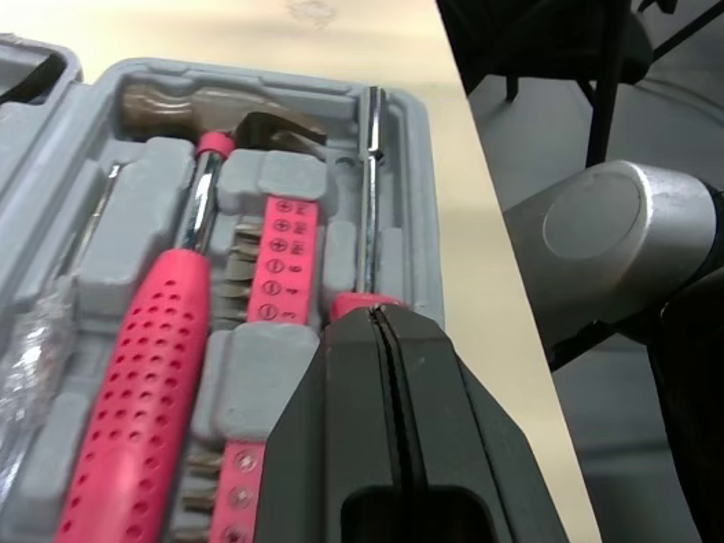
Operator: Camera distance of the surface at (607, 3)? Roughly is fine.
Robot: Roughly 80 cm
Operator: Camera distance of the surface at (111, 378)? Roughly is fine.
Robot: Roughly 12 cm
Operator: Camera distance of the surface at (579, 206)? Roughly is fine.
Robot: Roughly 31 cm
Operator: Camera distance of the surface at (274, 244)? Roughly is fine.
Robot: Roughly 15 cm
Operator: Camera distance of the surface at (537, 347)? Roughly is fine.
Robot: Roughly 16 cm
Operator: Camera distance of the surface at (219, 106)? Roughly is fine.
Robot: Roughly 19 cm
